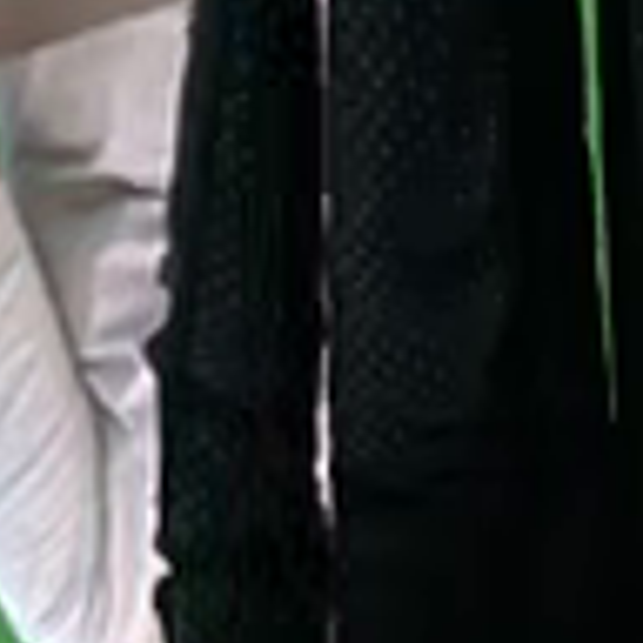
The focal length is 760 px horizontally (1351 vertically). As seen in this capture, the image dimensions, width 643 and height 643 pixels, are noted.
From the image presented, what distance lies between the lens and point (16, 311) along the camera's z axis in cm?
64.1

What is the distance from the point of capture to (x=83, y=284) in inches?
26.58

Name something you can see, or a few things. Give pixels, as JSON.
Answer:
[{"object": "thin green stem", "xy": [592, 103]}]

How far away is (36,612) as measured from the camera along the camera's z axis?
27.22 inches

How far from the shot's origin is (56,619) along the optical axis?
27.38 inches

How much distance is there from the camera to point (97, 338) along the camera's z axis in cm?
67.9

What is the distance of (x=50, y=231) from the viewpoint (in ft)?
2.20

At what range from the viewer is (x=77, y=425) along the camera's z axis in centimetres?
67.5

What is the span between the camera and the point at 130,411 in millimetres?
686
